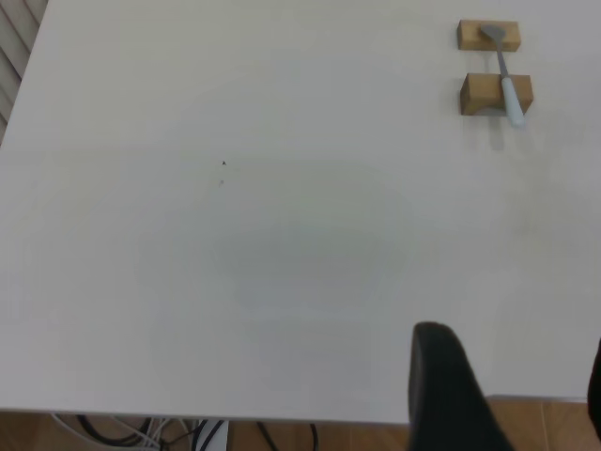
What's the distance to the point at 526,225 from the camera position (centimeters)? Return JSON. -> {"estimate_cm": 52.7}
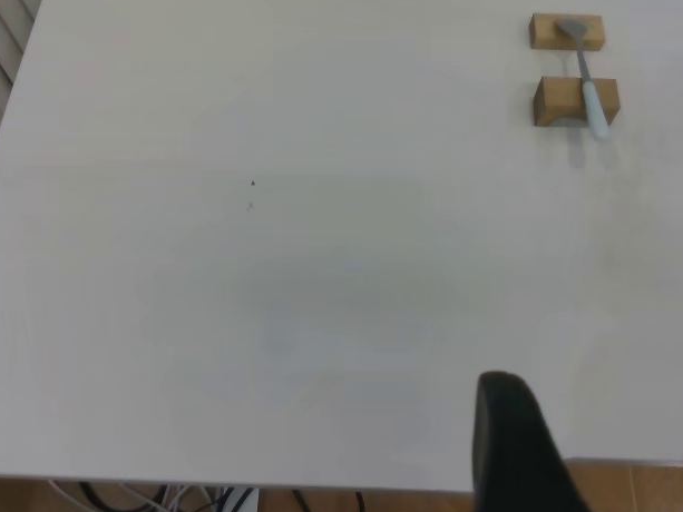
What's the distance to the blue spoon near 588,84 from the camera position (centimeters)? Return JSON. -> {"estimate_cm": 55.5}
